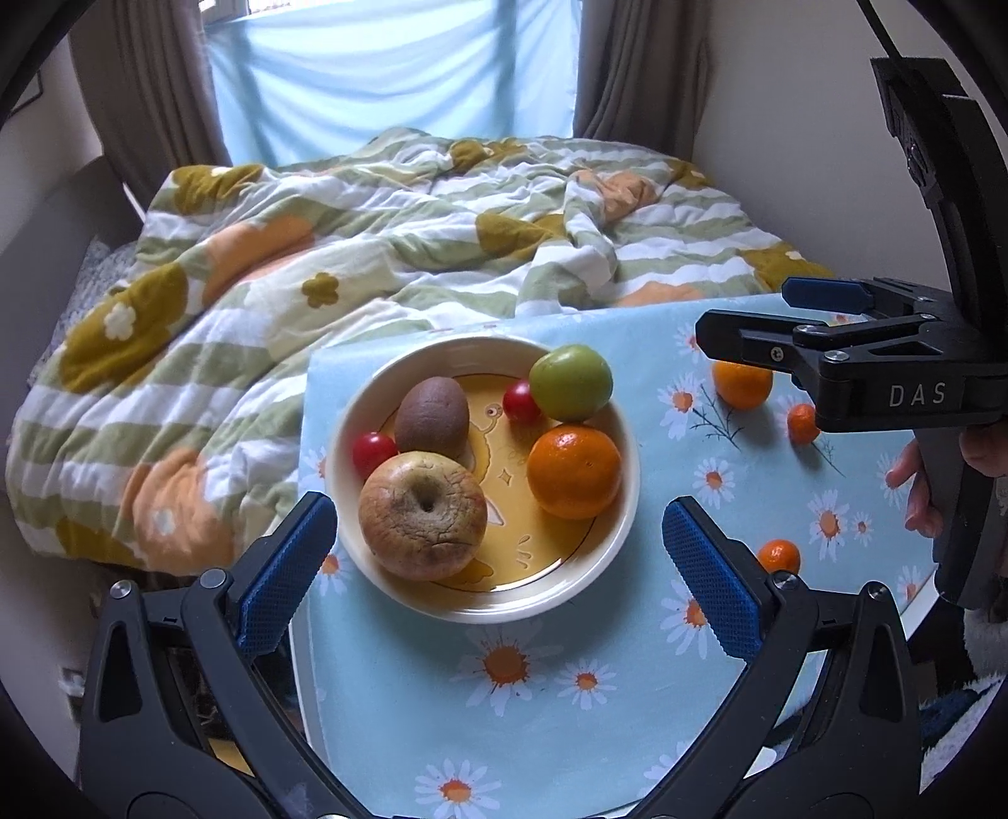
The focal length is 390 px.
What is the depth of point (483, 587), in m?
0.214
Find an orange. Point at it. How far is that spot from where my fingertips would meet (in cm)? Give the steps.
Where the fingertips would meet: pixel (501, 487), depth: about 13.1 cm
Orange: pixel (572, 470), depth: about 21.1 cm
Ahead = object depth - fingertip depth = 21.1 - 13.1 = 8.0 cm
Right of the fingertips: about 4.0 cm
Down from the fingertips: about 1.2 cm
Distance = sqrt(ahead^2 + right^2 + down^2) = sqrt(8.0^2 + 4.0^2 + 1.2^2) = 9.0 cm
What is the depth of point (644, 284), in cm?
64.1
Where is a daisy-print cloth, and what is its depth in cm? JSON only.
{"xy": [558, 715], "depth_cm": 17.0}
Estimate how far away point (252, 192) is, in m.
0.634
